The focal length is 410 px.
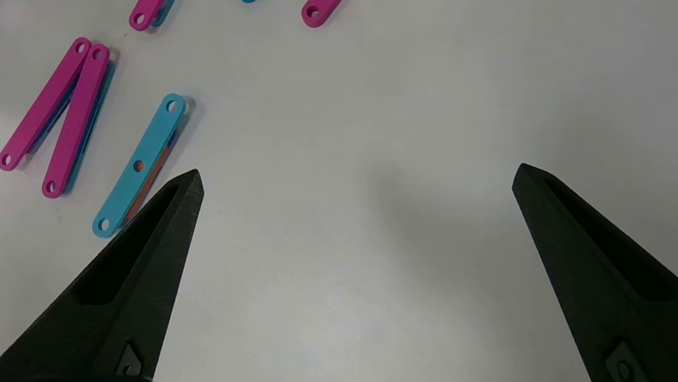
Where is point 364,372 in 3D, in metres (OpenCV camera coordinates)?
(0.015, 0.108, 0.240)

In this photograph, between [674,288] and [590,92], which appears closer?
[674,288]

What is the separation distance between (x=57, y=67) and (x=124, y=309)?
365mm

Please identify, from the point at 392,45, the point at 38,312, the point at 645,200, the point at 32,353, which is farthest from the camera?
the point at 38,312

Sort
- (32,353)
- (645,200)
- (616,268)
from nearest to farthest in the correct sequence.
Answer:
(32,353) → (616,268) → (645,200)

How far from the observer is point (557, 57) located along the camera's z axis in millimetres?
249

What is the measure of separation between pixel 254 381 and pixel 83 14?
337 mm

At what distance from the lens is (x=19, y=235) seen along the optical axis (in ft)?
1.07

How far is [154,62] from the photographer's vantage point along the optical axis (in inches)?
12.65

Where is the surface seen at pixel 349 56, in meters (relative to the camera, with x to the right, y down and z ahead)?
(0.007, -0.092, 0.282)

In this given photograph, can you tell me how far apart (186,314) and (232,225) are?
2.71 inches

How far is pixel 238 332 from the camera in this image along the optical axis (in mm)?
264

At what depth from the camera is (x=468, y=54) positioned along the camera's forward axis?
26.2cm

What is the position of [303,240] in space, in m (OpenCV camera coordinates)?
(-0.023, 0.032, 0.265)

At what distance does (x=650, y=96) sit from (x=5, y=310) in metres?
0.48

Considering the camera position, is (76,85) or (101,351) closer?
(101,351)

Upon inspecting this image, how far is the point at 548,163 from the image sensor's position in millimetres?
239

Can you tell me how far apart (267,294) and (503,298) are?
14.4cm

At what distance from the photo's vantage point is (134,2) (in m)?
0.34

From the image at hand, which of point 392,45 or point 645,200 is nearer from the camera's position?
point 645,200

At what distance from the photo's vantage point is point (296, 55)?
292 millimetres

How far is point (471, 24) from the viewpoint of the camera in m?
0.27

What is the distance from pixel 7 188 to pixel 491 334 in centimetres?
39.3
